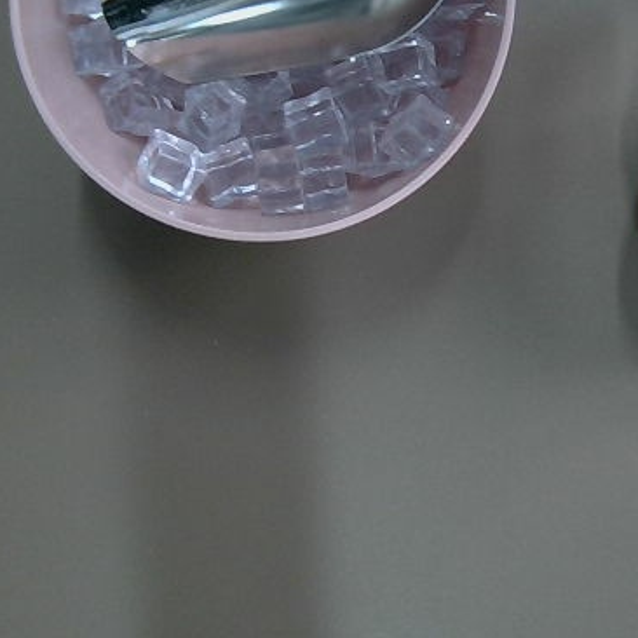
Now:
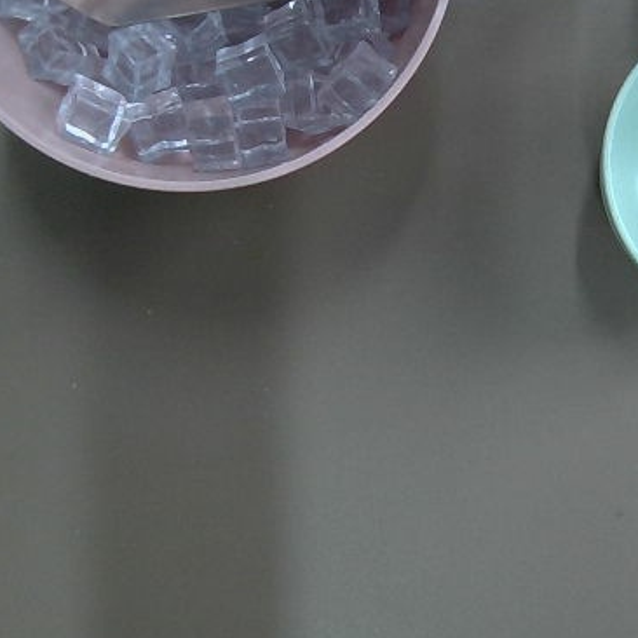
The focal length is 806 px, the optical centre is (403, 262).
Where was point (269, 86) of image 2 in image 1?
[332, 135]
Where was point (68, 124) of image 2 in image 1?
[151, 177]
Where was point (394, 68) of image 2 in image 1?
[450, 118]
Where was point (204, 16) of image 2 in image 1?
[274, 74]
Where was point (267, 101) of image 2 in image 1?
[330, 150]
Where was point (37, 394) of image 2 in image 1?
[111, 421]
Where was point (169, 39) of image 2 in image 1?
[240, 93]
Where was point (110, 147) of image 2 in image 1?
[186, 195]
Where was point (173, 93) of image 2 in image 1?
[243, 142]
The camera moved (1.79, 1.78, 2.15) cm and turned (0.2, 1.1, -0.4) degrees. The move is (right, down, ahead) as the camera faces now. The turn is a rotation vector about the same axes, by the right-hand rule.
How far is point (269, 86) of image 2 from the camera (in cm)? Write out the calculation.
Same point in image 1: (332, 135)
Lens distortion: small
Without the rotation = (332, 135) rotated by (-0.2, -1.1, 0.4) degrees = (317, 137)
Shift in y = 137 - 86 = 51 px
Pixels from centre = 137 - 262 = -125 px
Depth = (focal length · move down - pixels from centre · move ahead) / shift = (806 · 1.78 - (-125) · 2.15) / 51 = (1434.68 - (-268.75)) / 51 = 1703.43 / 51 = 33.4 cm
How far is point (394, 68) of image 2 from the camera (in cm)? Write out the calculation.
Same point in image 1: (450, 118)
Lens distortion: small
Without the rotation = (450, 118) rotated by (-0.2, -1.1, 0.4) degrees = (435, 121)
Shift in y = 121 - 68 = 53 px
Pixels from centre = 121 - 262 = -141 px
Depth = (focal length · move down - pixels from centre · move ahead) / shift = (806 · 1.78 - (-141) · 2.15) / 53 = (1434.68 - (-303.15)) / 53 = 1737.83 / 53 = 32.8 cm
